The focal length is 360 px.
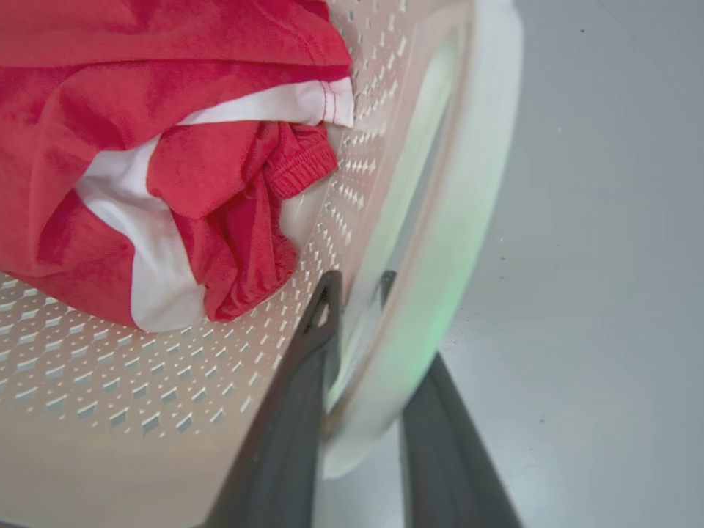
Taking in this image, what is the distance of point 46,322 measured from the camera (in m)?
0.169

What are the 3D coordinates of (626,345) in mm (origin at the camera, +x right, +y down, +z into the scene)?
(189, 56, 244)

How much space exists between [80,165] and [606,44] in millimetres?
297

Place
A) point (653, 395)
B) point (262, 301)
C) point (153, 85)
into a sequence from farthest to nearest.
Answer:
point (653, 395), point (262, 301), point (153, 85)

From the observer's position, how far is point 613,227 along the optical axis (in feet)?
0.756

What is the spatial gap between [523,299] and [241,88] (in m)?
0.205

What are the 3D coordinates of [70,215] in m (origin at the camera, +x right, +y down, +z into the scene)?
(-0.123, -0.021, 0.155)

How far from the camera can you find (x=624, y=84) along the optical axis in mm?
221

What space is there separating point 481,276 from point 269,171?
14.4cm

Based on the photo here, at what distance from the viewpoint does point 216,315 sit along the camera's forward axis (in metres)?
0.188

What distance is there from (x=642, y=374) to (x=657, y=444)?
0.213 feet

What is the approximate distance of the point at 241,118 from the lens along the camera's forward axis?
0.166 m

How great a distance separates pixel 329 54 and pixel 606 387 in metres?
0.278

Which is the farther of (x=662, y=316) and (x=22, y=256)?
(x=662, y=316)

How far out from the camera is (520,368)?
9.67 inches

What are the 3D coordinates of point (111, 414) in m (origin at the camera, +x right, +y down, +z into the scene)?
(-0.101, 0.063, 0.150)

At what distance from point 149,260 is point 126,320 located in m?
0.034

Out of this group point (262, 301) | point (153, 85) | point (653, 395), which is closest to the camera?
point (153, 85)

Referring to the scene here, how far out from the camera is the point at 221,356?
174mm

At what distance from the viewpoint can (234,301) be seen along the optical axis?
18.7cm

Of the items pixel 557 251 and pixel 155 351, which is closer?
pixel 155 351

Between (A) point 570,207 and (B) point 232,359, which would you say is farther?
(A) point 570,207

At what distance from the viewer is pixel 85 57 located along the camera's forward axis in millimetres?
142
